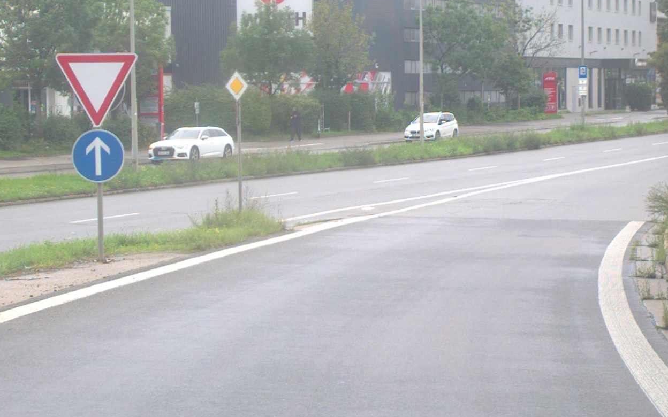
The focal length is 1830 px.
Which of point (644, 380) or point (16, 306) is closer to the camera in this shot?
point (644, 380)

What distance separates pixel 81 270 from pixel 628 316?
8391 mm

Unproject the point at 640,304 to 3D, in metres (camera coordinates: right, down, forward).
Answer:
(3.34, 1.04, 20.01)

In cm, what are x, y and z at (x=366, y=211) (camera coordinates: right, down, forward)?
(73, 7, 4069)

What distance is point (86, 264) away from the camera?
84.1 ft

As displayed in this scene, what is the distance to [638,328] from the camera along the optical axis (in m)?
17.4

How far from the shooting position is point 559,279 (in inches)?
922

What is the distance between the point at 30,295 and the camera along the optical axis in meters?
20.2

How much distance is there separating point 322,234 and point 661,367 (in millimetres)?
18800

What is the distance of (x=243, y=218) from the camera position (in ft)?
109

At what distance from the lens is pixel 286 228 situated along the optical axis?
33128 mm

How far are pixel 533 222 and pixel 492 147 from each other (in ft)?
125

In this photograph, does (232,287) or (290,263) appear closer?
(232,287)

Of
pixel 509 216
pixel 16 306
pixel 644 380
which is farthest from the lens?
pixel 509 216

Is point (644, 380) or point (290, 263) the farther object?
point (290, 263)

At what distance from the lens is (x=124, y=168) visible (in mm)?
26234

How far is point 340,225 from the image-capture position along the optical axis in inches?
1380

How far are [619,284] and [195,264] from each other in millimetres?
5820

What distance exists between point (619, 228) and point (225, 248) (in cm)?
985

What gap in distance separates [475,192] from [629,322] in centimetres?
3008

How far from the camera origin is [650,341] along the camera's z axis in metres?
16.2

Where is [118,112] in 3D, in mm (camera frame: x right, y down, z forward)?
(-3080, -1357, 26134)

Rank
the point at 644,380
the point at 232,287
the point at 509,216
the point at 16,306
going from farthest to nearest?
1. the point at 509,216
2. the point at 232,287
3. the point at 16,306
4. the point at 644,380
